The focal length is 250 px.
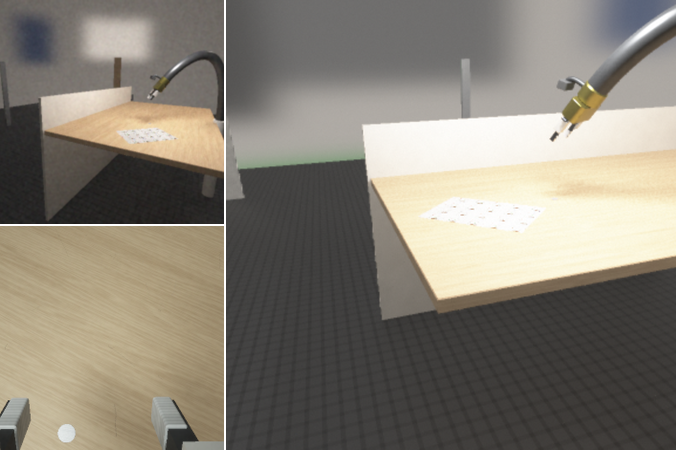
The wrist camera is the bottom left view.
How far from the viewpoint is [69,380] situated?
31.1cm

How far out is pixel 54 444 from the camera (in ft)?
0.928

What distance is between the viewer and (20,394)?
0.298 meters

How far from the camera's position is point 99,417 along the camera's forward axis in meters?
0.299

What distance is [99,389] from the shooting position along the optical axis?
12.27 inches

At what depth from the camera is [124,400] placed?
1.018 ft

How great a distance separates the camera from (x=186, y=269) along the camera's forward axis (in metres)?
0.390

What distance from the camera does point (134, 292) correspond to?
1.204ft
